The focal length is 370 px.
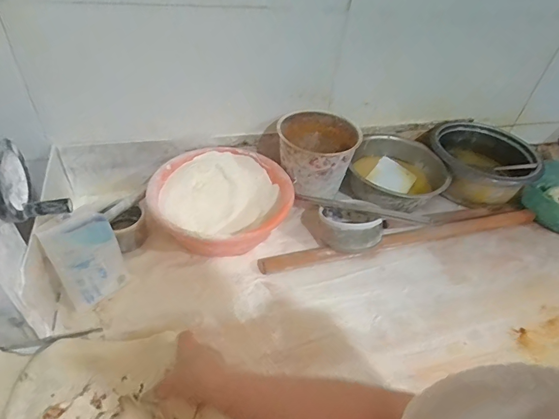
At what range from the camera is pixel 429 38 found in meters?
1.041

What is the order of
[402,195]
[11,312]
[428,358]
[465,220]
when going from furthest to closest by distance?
[465,220]
[402,195]
[428,358]
[11,312]

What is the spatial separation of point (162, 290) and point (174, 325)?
0.074 meters

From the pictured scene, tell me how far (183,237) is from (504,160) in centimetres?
78.5

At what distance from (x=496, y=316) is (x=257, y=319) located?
44.2 centimetres

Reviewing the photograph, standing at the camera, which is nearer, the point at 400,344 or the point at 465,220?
the point at 400,344

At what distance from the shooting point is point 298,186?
2.650 ft

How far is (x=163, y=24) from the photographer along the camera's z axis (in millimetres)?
700

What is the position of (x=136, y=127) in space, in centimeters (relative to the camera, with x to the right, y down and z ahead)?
(-29.9, -17.2, 78.1)

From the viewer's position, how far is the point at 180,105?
2.583 ft

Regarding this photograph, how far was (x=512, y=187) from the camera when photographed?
2.700 ft

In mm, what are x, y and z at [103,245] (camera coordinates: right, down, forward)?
(-310, 64, 657)

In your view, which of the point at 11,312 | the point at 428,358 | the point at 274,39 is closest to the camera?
the point at 11,312

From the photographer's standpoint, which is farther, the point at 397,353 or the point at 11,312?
the point at 397,353

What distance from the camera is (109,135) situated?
77.2 cm

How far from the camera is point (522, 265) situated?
78.6 cm

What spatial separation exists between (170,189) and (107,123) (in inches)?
7.31

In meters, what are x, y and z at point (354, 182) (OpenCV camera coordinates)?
(0.175, -0.064, 0.875)

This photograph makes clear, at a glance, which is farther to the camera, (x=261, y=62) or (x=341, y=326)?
(x=261, y=62)

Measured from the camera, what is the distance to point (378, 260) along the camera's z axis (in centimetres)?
75.8

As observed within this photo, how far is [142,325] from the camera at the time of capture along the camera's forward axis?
62.9 centimetres

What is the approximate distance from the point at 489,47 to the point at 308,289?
0.704 metres

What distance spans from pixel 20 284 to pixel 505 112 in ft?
4.262
